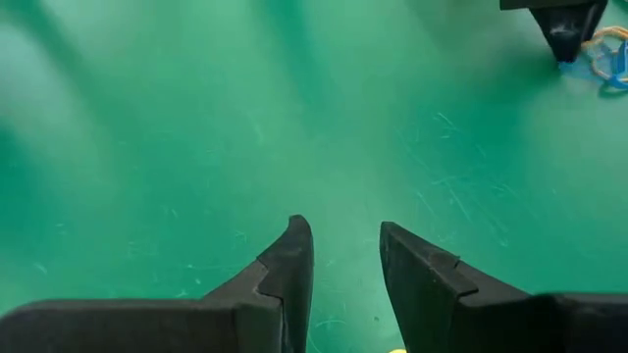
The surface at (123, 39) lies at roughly 31 centimeters from the camera.
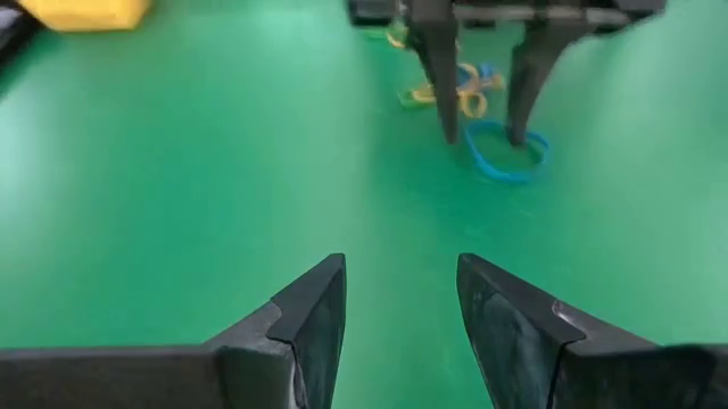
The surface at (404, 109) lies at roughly 30 centimeters from the camera.
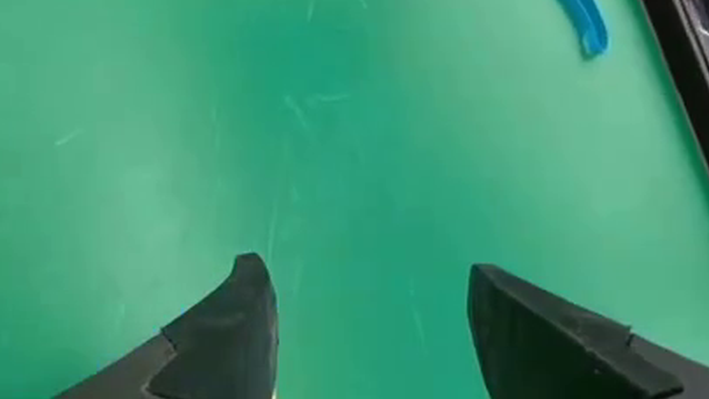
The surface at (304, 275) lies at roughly 22 centimeters from the camera.
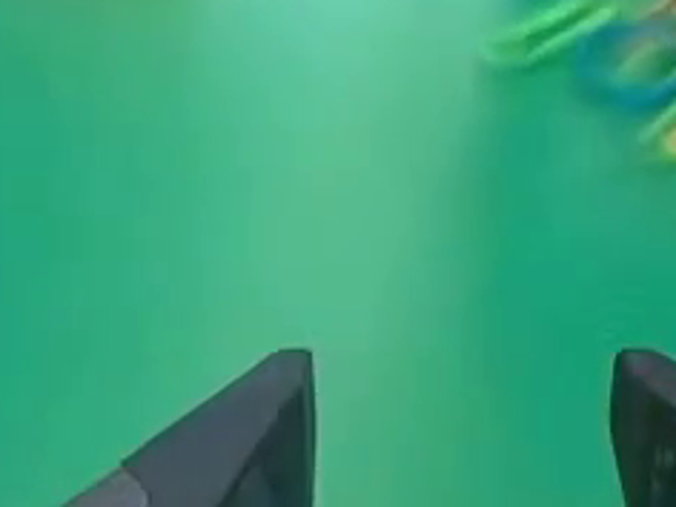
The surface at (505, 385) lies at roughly 31 centimeters from the camera.
